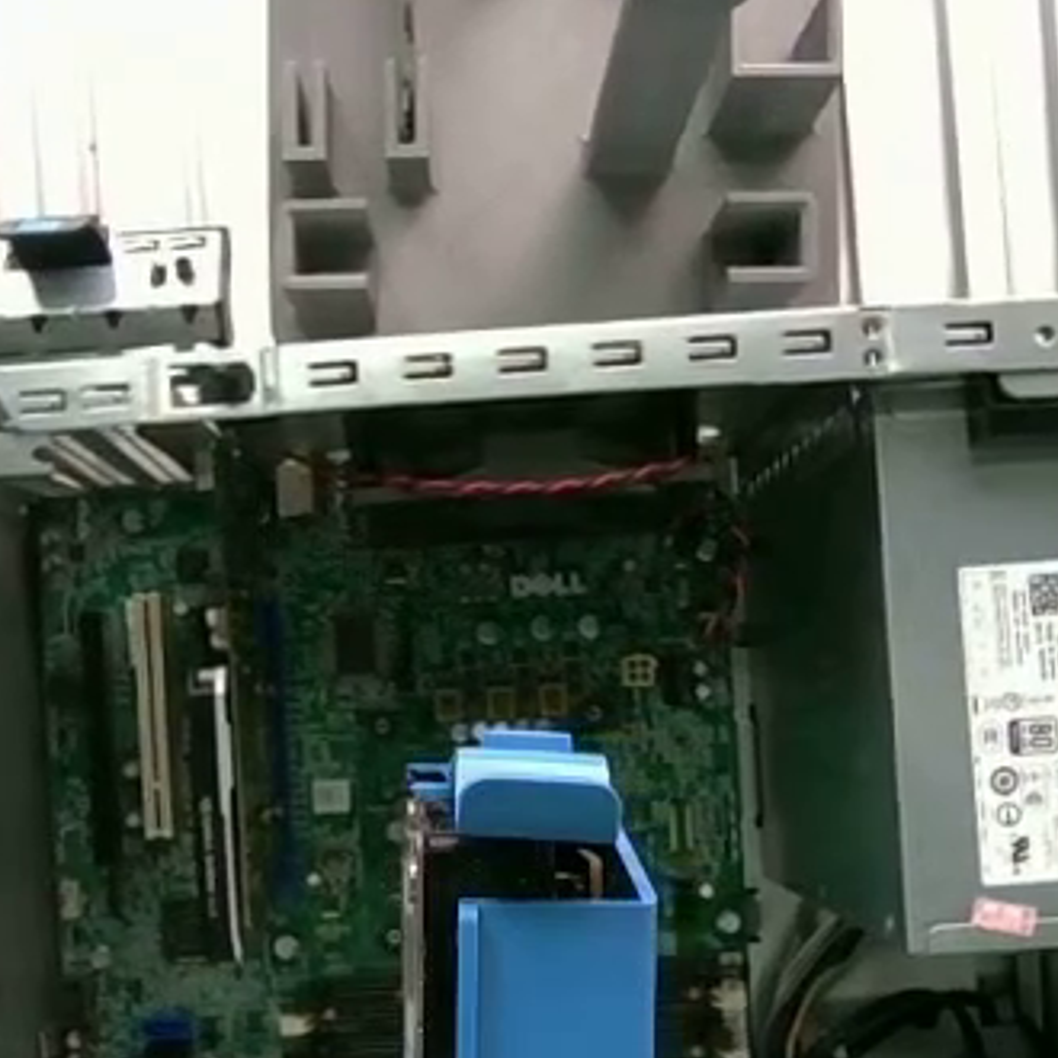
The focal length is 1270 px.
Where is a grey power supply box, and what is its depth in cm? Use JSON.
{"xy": [992, 681], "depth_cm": 30.5}
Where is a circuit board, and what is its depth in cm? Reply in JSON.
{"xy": [251, 658], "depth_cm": 39.8}
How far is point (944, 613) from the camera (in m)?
0.306
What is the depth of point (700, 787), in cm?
44.7
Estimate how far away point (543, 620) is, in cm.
43.8
